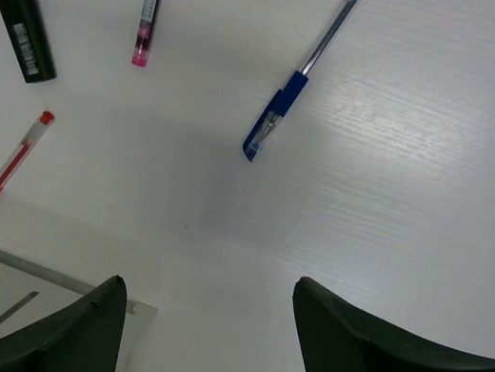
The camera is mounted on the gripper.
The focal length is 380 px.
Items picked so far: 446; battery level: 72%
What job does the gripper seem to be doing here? Picking up pens
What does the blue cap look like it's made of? Plastic
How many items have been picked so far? So far, 446 items have been picked.
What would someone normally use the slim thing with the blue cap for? It is normally used for writing in ink.
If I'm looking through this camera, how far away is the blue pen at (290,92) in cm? 24.3
